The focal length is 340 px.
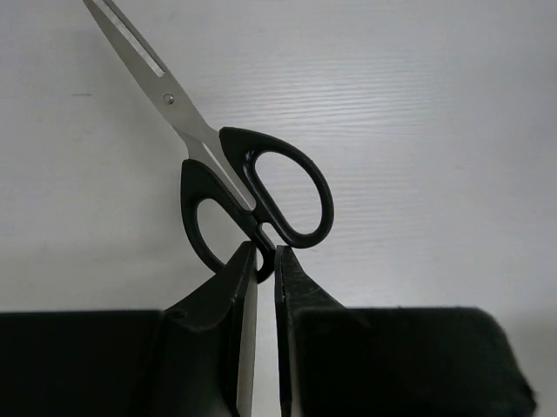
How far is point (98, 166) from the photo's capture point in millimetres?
183

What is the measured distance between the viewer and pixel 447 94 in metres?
0.209

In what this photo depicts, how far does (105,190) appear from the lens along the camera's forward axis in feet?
0.607

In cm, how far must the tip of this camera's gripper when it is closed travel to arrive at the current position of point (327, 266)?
7.0

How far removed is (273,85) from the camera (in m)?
0.193

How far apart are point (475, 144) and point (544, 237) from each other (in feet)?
0.273

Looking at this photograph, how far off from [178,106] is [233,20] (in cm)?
7.6

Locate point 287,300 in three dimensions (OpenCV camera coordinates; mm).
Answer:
(2, 21, 83)

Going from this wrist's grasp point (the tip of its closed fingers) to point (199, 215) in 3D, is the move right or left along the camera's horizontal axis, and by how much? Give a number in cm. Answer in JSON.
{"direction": "left", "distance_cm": 4.0}

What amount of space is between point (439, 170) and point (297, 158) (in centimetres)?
11.7

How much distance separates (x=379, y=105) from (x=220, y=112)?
3.70 inches

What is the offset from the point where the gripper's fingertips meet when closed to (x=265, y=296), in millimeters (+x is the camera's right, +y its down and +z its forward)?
(-3, 34, 56)

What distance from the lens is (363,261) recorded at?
21.1 centimetres

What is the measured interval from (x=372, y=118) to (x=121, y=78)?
143 millimetres

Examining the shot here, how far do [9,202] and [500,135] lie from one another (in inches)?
11.47

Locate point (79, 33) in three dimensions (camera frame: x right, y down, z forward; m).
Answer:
(-0.105, -0.094, 0.176)

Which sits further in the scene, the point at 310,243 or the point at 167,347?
the point at 310,243

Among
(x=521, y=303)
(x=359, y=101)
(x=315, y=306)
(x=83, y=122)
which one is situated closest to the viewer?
(x=315, y=306)

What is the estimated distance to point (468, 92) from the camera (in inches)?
8.29

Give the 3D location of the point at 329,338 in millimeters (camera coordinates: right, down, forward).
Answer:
(5, 12, 32)

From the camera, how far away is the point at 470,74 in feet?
0.687

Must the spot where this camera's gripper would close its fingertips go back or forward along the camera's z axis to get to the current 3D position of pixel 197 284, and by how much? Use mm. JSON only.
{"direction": "forward", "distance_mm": 48}

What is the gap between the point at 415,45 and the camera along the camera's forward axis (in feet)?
0.665

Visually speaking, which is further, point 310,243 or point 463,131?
point 463,131

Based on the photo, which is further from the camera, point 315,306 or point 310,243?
point 310,243

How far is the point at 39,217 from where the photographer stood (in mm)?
181

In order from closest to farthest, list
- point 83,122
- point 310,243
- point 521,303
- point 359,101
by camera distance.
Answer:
point 310,243, point 83,122, point 359,101, point 521,303
